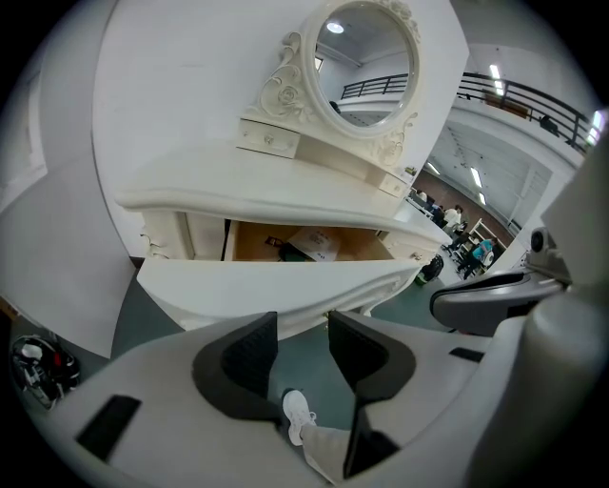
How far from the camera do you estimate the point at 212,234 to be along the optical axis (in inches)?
8.30

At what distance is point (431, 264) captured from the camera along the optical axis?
4.303 ft

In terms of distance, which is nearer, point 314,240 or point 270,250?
point 270,250

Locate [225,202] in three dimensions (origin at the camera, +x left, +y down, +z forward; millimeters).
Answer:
(82, -43, 136)

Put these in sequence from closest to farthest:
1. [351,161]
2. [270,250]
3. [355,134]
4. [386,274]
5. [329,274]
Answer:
[329,274] < [386,274] < [270,250] < [355,134] < [351,161]

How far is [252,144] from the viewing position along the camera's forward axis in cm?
32.4

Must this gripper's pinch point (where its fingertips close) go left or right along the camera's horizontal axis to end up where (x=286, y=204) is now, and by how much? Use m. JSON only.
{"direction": "left", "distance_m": 0.028}

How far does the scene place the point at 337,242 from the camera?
1.213 feet

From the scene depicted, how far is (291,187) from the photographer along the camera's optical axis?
0.206 m

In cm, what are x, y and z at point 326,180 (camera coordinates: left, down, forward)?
(-5.2, -14.6, 31.2)

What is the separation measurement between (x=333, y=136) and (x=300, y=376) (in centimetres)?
103.5

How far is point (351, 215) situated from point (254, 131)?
33.0 centimetres

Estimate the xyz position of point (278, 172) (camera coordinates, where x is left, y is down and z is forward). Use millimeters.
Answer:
(47, -129, 244)

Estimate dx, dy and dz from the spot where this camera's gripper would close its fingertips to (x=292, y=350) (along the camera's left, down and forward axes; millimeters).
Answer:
(66, 475, 508)

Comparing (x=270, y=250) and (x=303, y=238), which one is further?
(x=303, y=238)

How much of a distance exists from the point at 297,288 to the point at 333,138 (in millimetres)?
562

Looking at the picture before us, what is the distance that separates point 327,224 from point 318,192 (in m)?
0.066

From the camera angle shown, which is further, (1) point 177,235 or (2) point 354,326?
(1) point 177,235

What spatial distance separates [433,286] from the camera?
148.2cm

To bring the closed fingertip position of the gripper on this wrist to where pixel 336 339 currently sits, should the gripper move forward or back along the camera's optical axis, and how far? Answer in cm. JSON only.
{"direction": "back", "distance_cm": 2.6}

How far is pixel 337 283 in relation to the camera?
0.129 metres

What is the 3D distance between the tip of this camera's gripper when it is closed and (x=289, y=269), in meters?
0.040

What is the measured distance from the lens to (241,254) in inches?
9.73

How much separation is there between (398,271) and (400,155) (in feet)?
2.265

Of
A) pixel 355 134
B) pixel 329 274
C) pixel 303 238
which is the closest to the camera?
pixel 329 274

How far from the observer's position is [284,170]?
0.272 meters

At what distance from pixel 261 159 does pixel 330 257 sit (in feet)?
0.892
